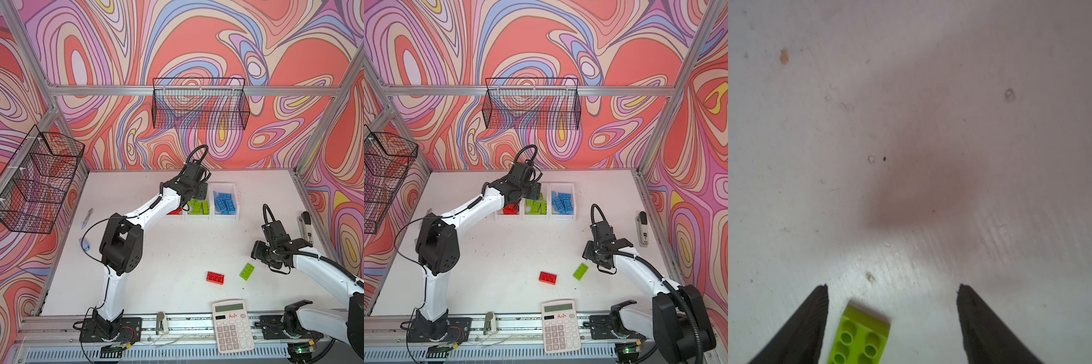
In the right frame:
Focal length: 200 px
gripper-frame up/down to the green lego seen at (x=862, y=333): down: 0.048 meters
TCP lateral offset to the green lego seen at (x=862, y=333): left: 0.016 meters
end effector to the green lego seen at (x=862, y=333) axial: 0.011 meters
